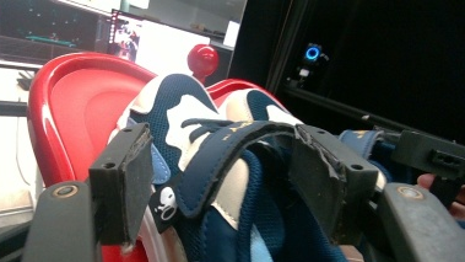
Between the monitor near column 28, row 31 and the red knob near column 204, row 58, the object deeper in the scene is the monitor.
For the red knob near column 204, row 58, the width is three centimetres.
